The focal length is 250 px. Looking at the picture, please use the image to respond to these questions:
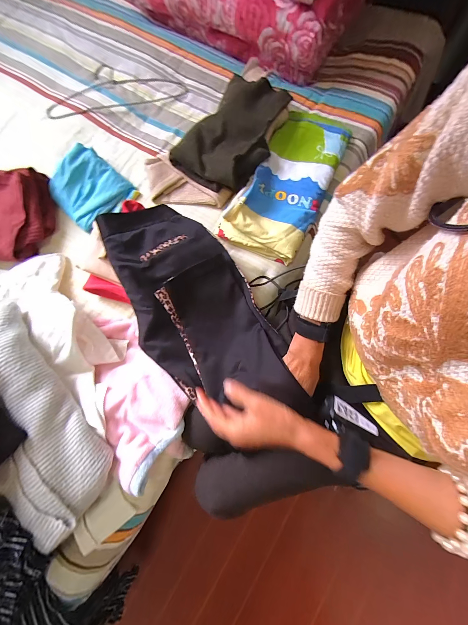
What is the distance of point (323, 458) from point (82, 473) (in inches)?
15.22

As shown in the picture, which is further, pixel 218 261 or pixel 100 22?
pixel 100 22

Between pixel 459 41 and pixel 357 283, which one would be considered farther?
pixel 459 41

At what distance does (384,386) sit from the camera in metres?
0.31

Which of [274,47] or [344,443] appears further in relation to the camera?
[274,47]

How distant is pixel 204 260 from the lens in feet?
1.58

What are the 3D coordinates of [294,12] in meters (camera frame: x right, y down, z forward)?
(0.132, -0.654, 0.546)

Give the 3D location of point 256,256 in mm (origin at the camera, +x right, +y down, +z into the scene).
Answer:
(51, -125, 562)

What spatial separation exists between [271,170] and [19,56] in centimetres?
81.2

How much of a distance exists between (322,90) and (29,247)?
0.82 m

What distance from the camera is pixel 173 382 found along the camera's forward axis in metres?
0.47

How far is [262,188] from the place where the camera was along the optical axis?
58.2 cm

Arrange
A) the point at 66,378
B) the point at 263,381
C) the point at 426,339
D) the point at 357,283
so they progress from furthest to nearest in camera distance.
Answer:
the point at 66,378, the point at 263,381, the point at 357,283, the point at 426,339

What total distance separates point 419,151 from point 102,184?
2.017ft

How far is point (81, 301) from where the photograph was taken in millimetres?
554

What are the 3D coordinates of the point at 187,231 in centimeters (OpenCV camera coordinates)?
(-9.7, -16.8, 51.8)

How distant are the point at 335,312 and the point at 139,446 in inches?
16.02

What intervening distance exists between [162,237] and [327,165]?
1.338 ft

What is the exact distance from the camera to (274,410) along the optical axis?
1.004ft

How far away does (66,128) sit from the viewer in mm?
645

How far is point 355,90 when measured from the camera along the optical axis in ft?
2.09

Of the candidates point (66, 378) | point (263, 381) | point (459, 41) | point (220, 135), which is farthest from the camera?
point (459, 41)

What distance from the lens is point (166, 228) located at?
51.3 cm
